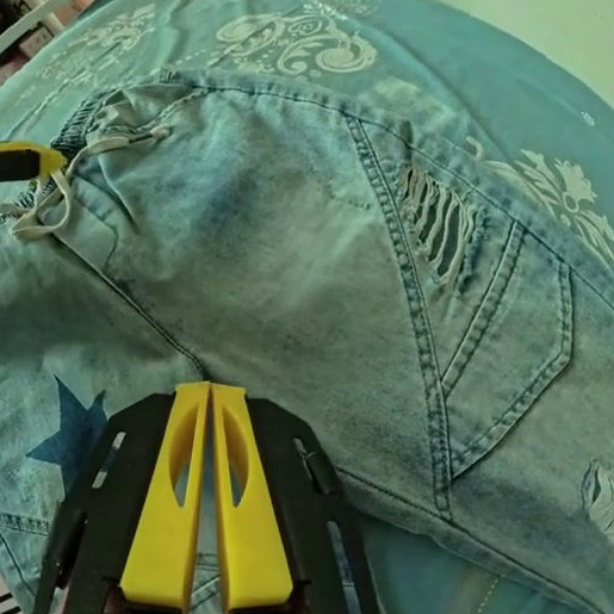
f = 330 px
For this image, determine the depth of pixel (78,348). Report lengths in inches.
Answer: 8.5 inches
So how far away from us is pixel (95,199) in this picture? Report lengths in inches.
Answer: 10.4 inches
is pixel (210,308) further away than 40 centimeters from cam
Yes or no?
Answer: no
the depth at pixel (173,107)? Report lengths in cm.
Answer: 30.8 centimeters
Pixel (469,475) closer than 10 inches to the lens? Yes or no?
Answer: yes
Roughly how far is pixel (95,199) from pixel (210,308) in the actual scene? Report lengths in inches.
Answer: 6.4 inches
